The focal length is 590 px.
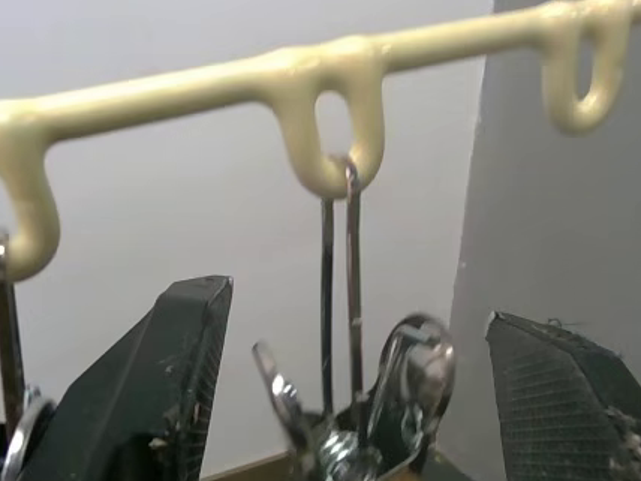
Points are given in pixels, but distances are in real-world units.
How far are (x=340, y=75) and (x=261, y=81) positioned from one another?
16mm

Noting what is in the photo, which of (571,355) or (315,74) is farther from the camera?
(315,74)

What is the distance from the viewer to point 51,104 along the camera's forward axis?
4.04 inches

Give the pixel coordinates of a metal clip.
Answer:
(358, 418)

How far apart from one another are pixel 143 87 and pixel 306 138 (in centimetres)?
3.2

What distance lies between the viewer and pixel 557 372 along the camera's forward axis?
0.081m

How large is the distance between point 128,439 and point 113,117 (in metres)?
0.063

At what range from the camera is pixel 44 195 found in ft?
0.350

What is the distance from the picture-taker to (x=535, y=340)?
0.295 ft

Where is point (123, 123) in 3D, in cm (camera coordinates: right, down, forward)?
(-3.5, -2.1, 10.6)

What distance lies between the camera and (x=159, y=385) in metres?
0.069

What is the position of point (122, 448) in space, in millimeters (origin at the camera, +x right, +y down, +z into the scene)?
(-21, 22, 62)

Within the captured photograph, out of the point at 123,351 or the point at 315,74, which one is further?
the point at 315,74

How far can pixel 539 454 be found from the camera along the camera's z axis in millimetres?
83

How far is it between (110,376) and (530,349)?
0.203 feet

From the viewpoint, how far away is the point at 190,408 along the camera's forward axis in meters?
0.068

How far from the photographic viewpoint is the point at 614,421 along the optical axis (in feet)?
0.223

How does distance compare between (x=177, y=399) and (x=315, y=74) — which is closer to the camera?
(x=177, y=399)
